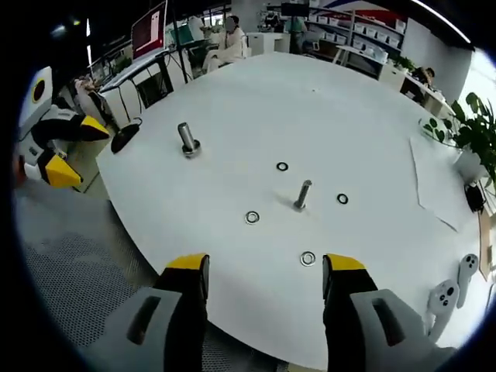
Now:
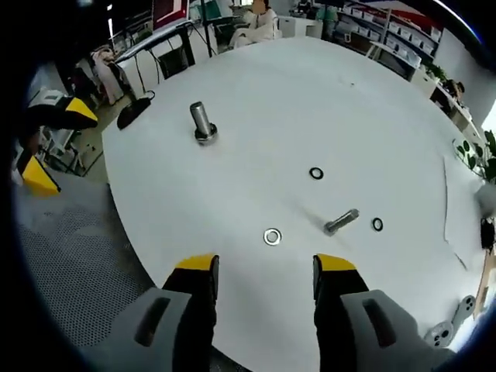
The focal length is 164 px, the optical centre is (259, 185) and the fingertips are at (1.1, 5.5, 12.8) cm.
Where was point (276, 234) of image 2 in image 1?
[254, 215]
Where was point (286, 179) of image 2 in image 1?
[259, 174]
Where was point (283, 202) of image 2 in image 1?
[257, 191]
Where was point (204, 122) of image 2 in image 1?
[189, 138]
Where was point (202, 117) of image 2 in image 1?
[188, 134]
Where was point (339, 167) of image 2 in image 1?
[305, 158]
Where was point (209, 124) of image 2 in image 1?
[193, 140]
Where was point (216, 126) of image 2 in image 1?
[199, 142]
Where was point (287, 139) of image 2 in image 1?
[258, 143]
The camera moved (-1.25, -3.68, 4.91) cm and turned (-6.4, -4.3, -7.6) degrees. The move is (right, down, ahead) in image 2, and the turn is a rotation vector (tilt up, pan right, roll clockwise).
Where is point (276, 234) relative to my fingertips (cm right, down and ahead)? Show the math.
Same point in image 1: (254, 215)
Lens distortion: small
With the camera's turn undone = (254, 215) rotated by (6.4, 4.3, 7.6) degrees = (264, 196)
Parallax in y = 196 − 234 = -38 px
Pixels from centre = 196 − 185 = 11 px
Depth = (focal length × move down − pixels from centre × move ahead) ÷ parallax = (164 × (-3.68) − 11 × 4.91) ÷ (-38) = (-603.52 − 54.01) ÷ (-38) = -657.53 ÷ (-38) = 17.3 cm
Right of the camera ≈ 1.9 cm
Down from the camera ≈ 5.3 cm
From the fingertips = (right, down, depth) − fingertips = (1.9, 5.3, 17.3) − (1.1, 5.5, 12.8) = (0.8, -0.2, 4.5) cm
Between the fingers? no
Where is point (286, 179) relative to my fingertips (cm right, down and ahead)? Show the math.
Same point in image 1: (259, 174)
Lens distortion: small
With the camera's turn undone = (259, 174) rotated by (6.4, 4.3, 7.6) degrees = (274, 156)
Parallax in y = 156 − 179 = -23 px
Pixels from centre = 156 − 185 = -29 px
Depth = (focal length × move down − pixels from centre × move ahead) ÷ parallax = (164 × (-3.68) − (-29) × 4.91) ÷ (-23) = (-603.52 − (-142.39)) ÷ (-23) = -461.13 ÷ (-23) = 20.0 cm
Right of the camera = (x − centre x) × depth ÷ focal length = (286 − 259) × 20.0 ÷ 164 = 3.3 cm
Down from the camera = (y − centre y) × depth ÷ focal length = (179 − 185) × 20.0 ÷ 164 = -0.7 cm
From the fingertips = (right, down, depth) − fingertips = (3.3, -0.7, 20.0) − (1.1, 5.5, 12.8) = (2.2, -6.2, 7.2) cm
Between the fingers? no
